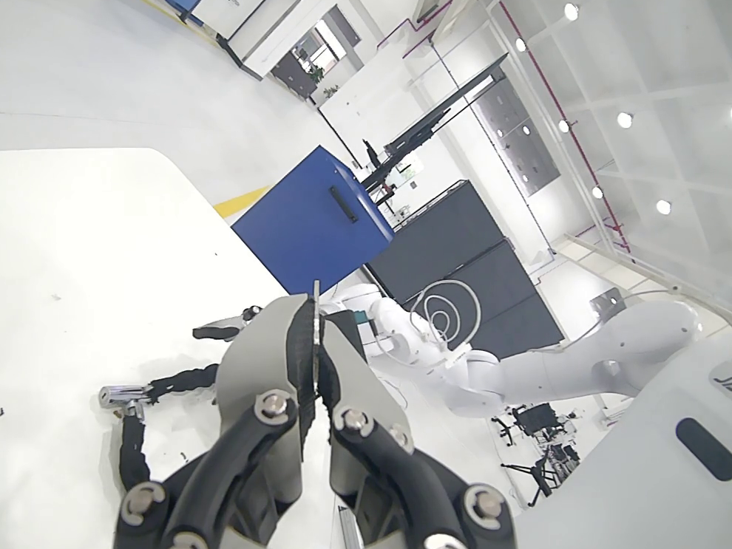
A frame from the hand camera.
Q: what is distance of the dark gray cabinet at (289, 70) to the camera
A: 586.6 centimetres
